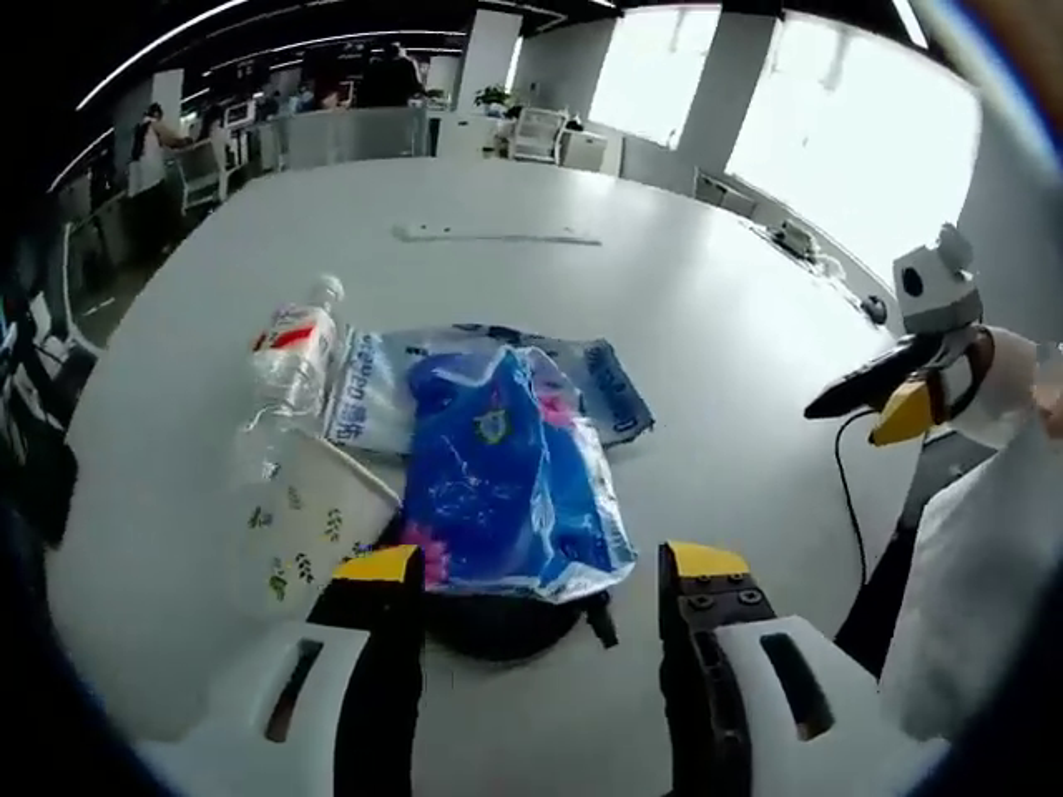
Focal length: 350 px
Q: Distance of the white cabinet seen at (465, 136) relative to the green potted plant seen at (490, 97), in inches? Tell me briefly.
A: It's about 29.2 in.
